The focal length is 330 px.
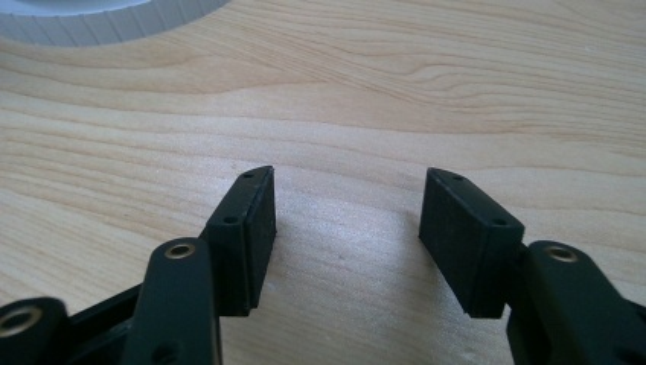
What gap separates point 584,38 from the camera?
6.22 inches

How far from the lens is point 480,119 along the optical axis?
13.3 cm

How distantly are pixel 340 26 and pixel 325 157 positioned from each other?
7.6 centimetres

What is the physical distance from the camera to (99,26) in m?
0.15

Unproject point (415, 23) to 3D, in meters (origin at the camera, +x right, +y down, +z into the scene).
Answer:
(0.046, -0.078, 0.162)

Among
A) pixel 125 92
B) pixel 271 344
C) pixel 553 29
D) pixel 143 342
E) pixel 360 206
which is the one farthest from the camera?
pixel 553 29

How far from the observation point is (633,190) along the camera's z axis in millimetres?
118

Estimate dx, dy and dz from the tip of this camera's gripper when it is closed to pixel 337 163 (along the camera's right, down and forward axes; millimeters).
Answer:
(-3, -13, 10)

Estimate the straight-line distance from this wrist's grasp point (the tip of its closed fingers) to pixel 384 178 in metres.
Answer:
0.02

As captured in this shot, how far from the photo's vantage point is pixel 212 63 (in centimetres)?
14.7

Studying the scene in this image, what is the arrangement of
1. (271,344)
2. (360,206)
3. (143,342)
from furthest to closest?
(360,206) → (271,344) → (143,342)

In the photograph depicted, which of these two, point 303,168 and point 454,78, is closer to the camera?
point 303,168

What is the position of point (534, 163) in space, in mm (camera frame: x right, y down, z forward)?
(79, -7, 123)

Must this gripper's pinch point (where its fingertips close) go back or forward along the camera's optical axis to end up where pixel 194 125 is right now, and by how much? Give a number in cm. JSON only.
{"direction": "forward", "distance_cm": 1.8}

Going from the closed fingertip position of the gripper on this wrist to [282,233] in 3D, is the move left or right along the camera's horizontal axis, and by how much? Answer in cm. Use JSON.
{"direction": "left", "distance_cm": 2.2}

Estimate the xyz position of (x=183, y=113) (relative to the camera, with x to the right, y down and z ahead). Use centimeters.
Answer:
(-5.6, -2.8, 13.3)

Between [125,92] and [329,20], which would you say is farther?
[329,20]

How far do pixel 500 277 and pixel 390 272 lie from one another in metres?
0.04

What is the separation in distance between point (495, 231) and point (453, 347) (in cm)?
4.6

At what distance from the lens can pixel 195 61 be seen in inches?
5.81

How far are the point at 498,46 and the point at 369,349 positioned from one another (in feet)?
0.48

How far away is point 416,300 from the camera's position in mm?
99

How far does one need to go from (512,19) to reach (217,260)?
0.18 metres

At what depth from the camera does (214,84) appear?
14.1 centimetres

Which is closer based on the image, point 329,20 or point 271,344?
point 271,344

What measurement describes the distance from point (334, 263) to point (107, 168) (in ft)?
0.29

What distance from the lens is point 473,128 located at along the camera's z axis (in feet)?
0.43
